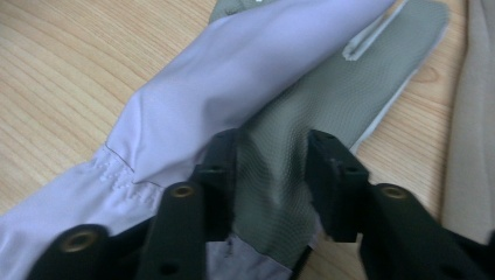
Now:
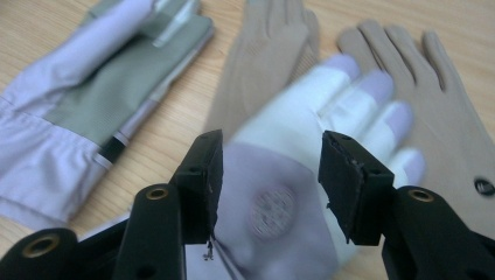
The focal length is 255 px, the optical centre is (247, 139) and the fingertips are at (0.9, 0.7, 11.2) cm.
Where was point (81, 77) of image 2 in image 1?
[248, 119]
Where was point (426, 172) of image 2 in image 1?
out of view
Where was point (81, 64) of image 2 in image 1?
[256, 98]
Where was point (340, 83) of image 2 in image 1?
out of view
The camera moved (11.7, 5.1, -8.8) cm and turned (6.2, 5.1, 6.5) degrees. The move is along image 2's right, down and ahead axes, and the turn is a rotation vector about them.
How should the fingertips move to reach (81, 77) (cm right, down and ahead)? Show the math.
In image 1: (248, 119)
Lens distortion: small
With the camera's turn undone = (248, 119) rotated by (-6.2, -5.1, -6.5) degrees = (225, 148)
Disparity in x = 225 - 81 = 144 px
Pixels from centre = 225 - 247 = -22 px
Depth = (focal length * move right - pixels from centre * move ahead) / disparity = (255 * 11.7 - (-22) * (-8.8)) / 144 = (2983.5 - 193.6) / 144 = 2789.9 / 144 = 19.4 cm
Right of the camera ~ -12.8 cm
Down from the camera ~ -4.8 cm
Offset = (right, down, depth) - fingertips = (-12.8, -4.8, 19.4) - (0.9, 0.7, 11.2) = (-13.7, -5.5, 8.2) cm
Between the fingers? no
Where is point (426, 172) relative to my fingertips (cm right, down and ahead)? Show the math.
In image 1: out of view, so can't triangulate
Estimated depth ~ 18.3 cm
Right of the camera ~ 13.0 cm
Down from the camera ~ 2.4 cm
Offset = (right, down, depth) - fingertips = (13.0, 2.4, 18.3) - (0.9, 0.7, 11.2) = (12.1, 1.7, 7.1) cm
Between the fingers? no
